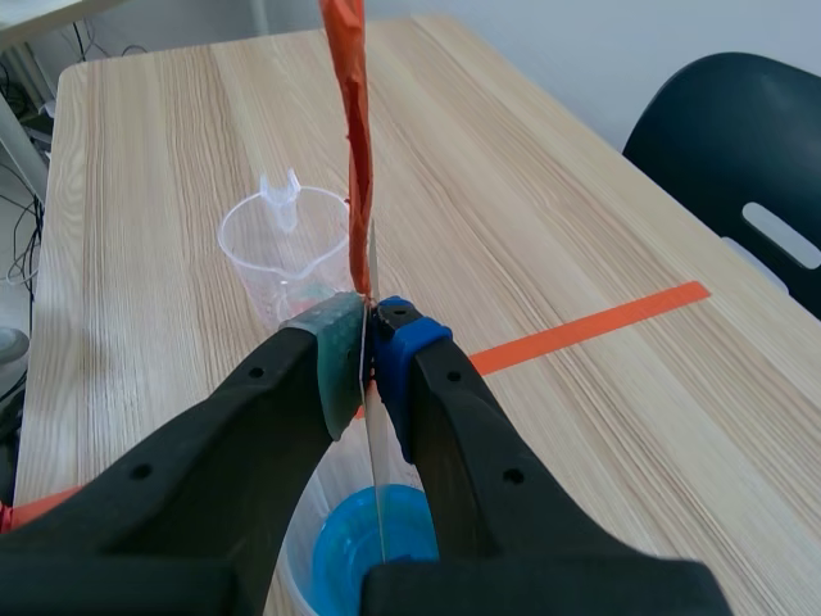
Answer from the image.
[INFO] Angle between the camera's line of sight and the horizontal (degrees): 50 deg
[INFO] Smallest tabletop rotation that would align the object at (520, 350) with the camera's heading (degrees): 69 deg
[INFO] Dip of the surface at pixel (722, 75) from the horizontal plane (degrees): 55 deg
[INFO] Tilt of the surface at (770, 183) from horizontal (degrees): 80 deg
